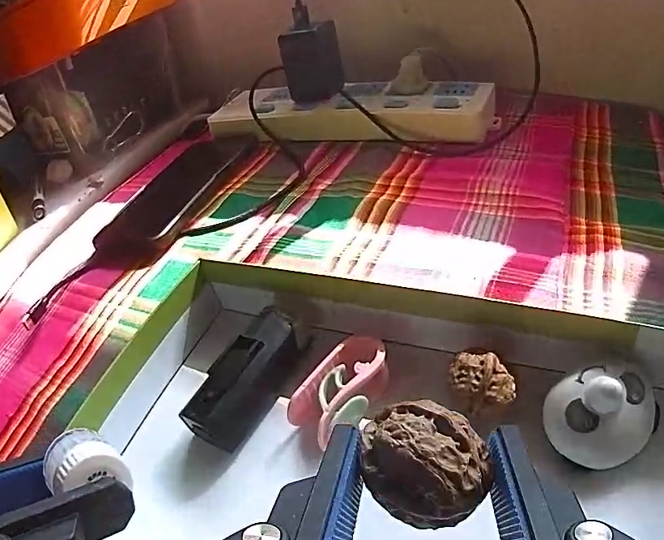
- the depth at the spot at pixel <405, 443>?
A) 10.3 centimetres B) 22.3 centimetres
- A) 10.3 centimetres
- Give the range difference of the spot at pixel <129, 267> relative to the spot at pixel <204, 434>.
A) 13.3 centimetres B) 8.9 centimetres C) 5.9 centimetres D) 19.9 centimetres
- A) 13.3 centimetres
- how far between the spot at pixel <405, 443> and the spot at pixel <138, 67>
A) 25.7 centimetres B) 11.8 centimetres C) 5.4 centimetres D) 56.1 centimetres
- D) 56.1 centimetres
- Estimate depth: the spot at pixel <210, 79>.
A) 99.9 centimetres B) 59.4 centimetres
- B) 59.4 centimetres
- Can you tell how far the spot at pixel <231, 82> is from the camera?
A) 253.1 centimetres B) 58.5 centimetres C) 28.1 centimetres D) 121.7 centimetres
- B) 58.5 centimetres
